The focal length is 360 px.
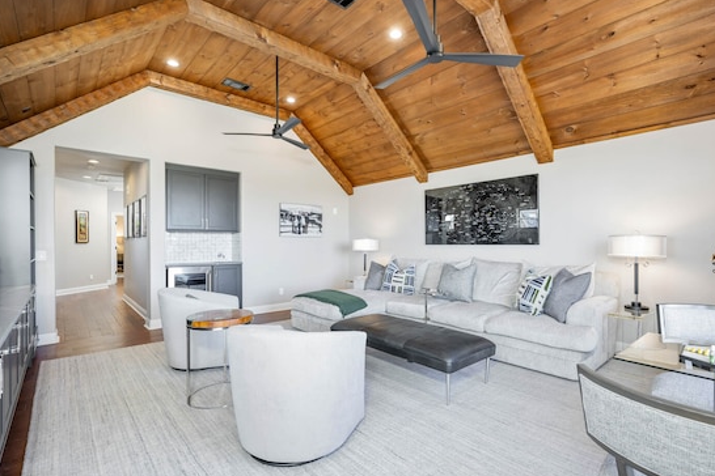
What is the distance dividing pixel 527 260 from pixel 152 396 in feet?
14.3

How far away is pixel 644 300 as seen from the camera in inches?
149

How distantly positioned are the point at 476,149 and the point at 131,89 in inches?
190

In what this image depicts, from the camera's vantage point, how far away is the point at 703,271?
3.39 m

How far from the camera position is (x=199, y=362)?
140 inches

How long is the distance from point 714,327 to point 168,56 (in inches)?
234

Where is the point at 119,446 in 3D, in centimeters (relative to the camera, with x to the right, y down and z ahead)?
(-147, 130, 231)

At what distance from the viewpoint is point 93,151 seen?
4995mm

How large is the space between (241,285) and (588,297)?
507cm

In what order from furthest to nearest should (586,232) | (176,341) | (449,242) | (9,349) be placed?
(449,242), (586,232), (176,341), (9,349)

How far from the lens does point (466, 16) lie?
140 inches

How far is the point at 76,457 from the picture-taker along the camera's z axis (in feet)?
7.25

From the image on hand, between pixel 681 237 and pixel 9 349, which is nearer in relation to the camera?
pixel 9 349

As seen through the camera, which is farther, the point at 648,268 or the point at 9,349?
the point at 648,268

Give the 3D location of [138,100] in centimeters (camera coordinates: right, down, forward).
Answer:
(-311, -196, 532)

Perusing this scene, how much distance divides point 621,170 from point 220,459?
4636mm

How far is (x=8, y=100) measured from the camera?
12.9 ft

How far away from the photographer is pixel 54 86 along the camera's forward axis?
4117mm

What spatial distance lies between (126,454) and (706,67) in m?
5.34

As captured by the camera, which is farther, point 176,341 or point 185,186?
point 185,186

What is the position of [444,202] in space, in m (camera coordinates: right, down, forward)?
(1.42, -0.58, 5.80)

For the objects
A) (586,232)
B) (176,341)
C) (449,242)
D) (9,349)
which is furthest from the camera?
(449,242)

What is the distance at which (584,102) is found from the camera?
3.85 meters
